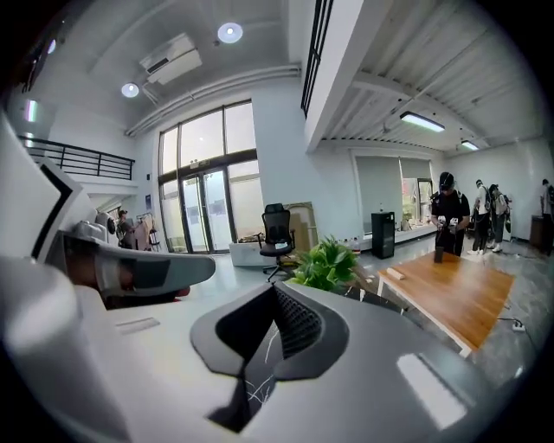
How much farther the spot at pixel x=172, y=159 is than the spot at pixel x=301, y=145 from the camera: 0.44 m.
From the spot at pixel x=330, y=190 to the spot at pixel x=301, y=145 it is 1.28 m.
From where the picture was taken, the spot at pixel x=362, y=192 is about 2.96 m away.
